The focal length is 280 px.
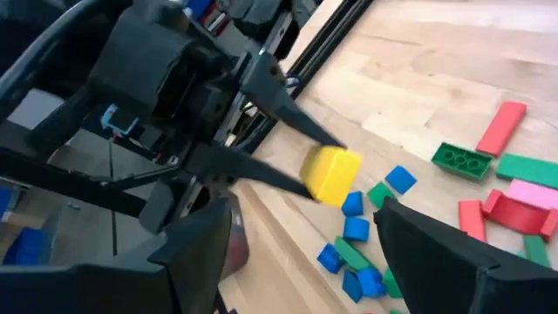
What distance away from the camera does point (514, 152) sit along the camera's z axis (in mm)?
347

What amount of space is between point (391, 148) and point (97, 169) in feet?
12.56

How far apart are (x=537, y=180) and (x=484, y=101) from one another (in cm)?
13.9

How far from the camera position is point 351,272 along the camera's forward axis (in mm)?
394

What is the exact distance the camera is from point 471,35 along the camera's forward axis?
18.02 inches

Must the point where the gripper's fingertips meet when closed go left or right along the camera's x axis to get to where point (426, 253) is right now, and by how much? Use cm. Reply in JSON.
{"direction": "right", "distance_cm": 2.9}

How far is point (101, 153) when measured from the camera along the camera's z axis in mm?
3464

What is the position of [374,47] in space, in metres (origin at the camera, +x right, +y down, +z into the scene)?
(0.197, -0.233, 0.589)

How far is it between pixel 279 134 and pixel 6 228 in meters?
4.23

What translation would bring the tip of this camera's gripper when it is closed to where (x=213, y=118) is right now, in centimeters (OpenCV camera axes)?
(-5.5, -4.5, 7.6)

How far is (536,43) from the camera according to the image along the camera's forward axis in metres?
0.39

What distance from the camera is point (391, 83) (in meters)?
0.52

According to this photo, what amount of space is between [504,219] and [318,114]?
377mm

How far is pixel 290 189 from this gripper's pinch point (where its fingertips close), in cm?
7.5

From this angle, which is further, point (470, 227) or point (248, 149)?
point (248, 149)

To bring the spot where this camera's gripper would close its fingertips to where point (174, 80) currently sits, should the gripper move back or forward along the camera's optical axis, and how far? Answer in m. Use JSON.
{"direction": "forward", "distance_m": 0.045}

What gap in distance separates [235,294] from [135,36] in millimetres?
500

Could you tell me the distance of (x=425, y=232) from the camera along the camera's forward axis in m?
0.08

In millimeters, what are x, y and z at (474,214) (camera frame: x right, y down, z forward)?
(231, 66, 333)

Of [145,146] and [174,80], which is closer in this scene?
[174,80]

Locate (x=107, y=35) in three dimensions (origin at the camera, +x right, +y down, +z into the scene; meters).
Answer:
(-0.107, -0.076, 0.173)

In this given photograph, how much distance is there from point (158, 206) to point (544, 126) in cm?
43.7

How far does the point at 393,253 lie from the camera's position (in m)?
0.09

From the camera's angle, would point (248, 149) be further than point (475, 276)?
Yes

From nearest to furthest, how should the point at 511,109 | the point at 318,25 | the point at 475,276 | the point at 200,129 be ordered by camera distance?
the point at 475,276
the point at 200,129
the point at 511,109
the point at 318,25

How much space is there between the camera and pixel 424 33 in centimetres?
52.0

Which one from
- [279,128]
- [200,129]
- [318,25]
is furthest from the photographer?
[318,25]
